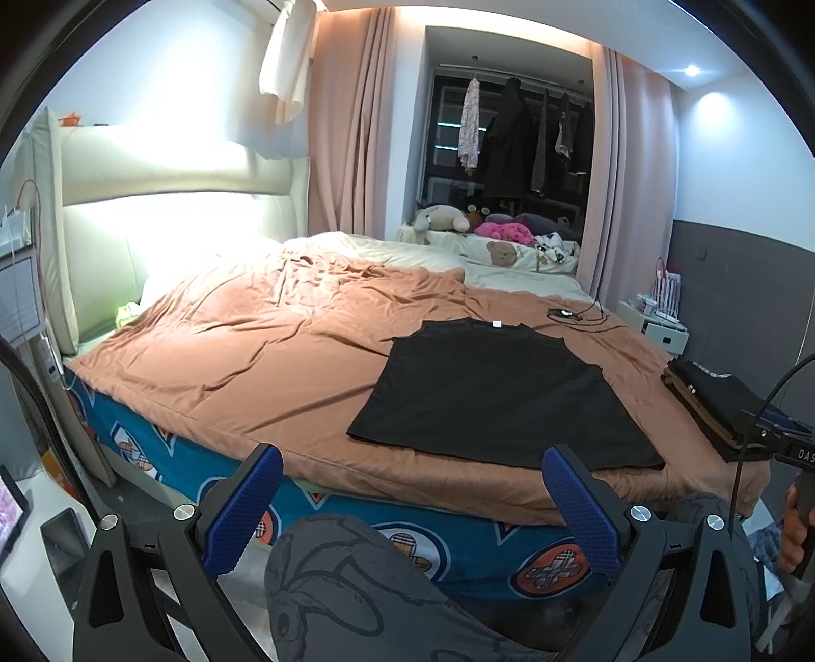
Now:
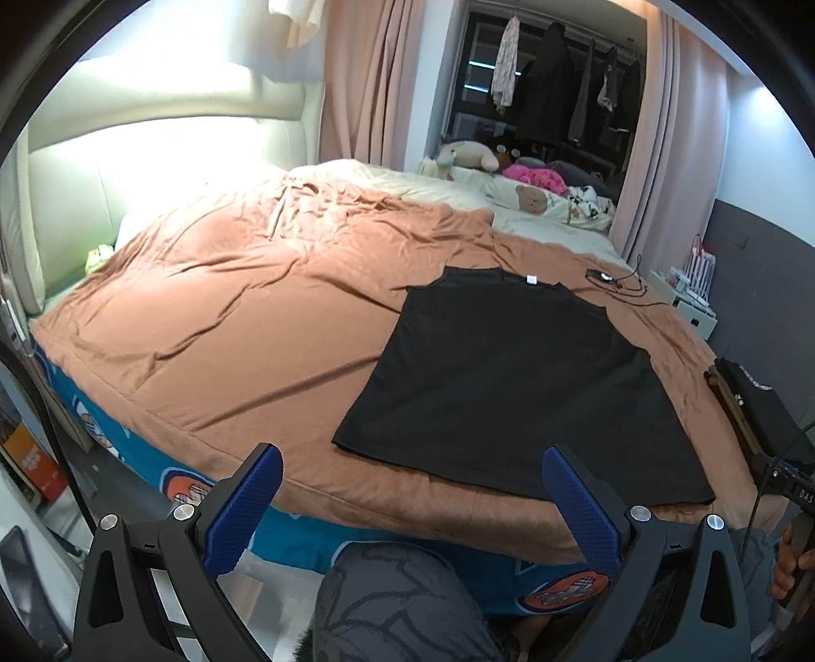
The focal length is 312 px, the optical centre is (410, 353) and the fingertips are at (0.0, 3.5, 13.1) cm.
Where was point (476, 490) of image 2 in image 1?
[448, 459]
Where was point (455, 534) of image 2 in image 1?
[436, 495]
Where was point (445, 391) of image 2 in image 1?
[423, 403]
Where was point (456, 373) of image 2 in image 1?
[431, 392]
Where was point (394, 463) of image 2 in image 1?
[390, 444]
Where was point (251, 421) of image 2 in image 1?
[285, 426]
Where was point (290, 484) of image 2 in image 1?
[318, 461]
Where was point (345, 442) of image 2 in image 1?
[356, 432]
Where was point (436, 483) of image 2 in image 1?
[419, 455]
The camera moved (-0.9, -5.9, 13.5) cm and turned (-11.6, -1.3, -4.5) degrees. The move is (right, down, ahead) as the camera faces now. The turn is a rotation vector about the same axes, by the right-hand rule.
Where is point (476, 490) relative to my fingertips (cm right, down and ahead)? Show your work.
Match in image 1: (448, 459)
Lens distortion: small
Without the rotation = (448, 459) rotated by (11.6, 1.3, 4.5) degrees = (448, 395)
Shift in y = 395 - 490 = -95 px
Pixels from centre = 395 - 353 = 42 px
Depth = (focal length * move down - pixels from centre * move ahead) / shift = (312 * (-5.9) - 42 * 13.5) / (-95) = (-1840.8 - 567) / (-95) = -2407.8 / (-95) = 25.3 cm
Right of the camera ~ 5.9 cm
Down from the camera ~ 12.2 cm
From the fingertips = (right, down, depth) - fingertips = (5.9, 12.2, 25.3) - (0.0, 3.5, 13.1) = (5.9, 8.7, 12.2) cm
Would closing now pinch that exact spot? no
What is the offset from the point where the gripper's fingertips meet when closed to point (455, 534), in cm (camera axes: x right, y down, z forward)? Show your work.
Match in image 1: (436, 495)
Lens distortion: too large to triangulate
Depth ~ 23.7 cm
Right of the camera ~ 4.0 cm
Down from the camera ~ 15.8 cm
From the fingertips = (right, down, depth) - fingertips = (4.0, 15.8, 23.7) - (0.0, 3.5, 13.1) = (4.0, 12.3, 10.6) cm
Would closing now pinch that exact spot? no
